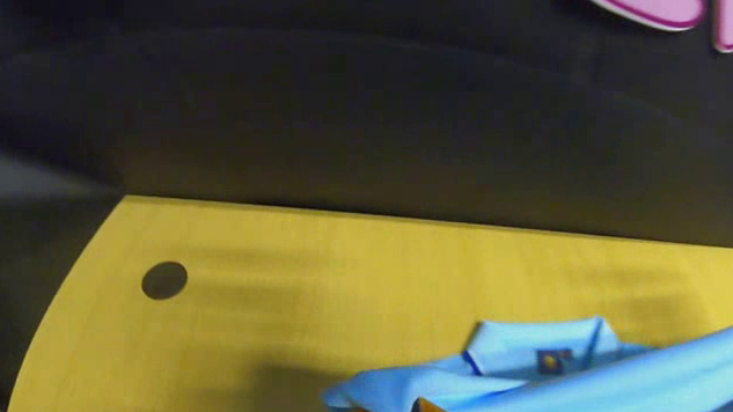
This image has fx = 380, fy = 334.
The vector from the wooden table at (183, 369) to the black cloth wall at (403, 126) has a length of 30 cm.
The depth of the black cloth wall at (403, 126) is 29 cm.
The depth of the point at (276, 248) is 42 cm.
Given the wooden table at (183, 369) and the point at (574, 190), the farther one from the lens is the point at (574, 190).
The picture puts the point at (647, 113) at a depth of 24 cm.
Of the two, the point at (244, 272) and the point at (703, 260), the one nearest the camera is the point at (244, 272).
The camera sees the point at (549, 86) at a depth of 24 cm.
